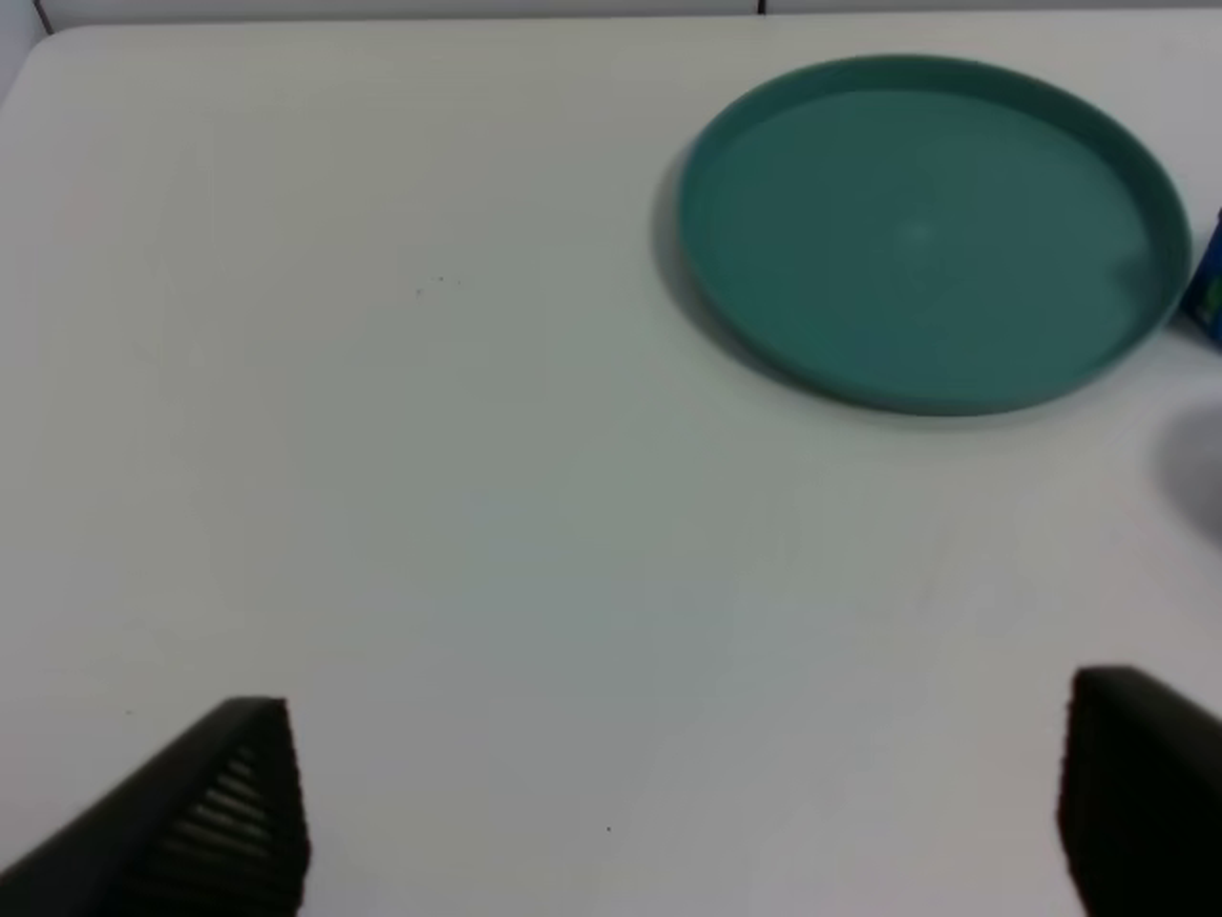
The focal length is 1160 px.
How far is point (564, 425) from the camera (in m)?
0.420
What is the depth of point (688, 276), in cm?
47.1
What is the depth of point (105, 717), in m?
0.347
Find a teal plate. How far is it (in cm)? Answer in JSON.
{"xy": [936, 230], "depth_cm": 48.1}
